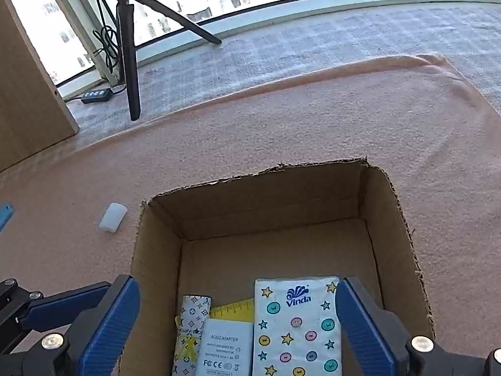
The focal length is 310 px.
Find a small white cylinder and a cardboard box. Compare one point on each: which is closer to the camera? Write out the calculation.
Small white cylinder: pixel (113, 218), depth ~ 29.5 cm
Cardboard box: pixel (260, 176), depth ~ 20.3 cm
Comparison: 20.3 < 29.5
Answer: cardboard box
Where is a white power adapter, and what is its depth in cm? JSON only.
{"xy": [225, 354], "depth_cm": 17.7}
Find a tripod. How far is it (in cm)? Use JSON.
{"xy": [130, 50], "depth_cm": 36.1}
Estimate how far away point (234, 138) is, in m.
0.323
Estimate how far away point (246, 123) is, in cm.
33.2
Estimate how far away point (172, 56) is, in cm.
48.6
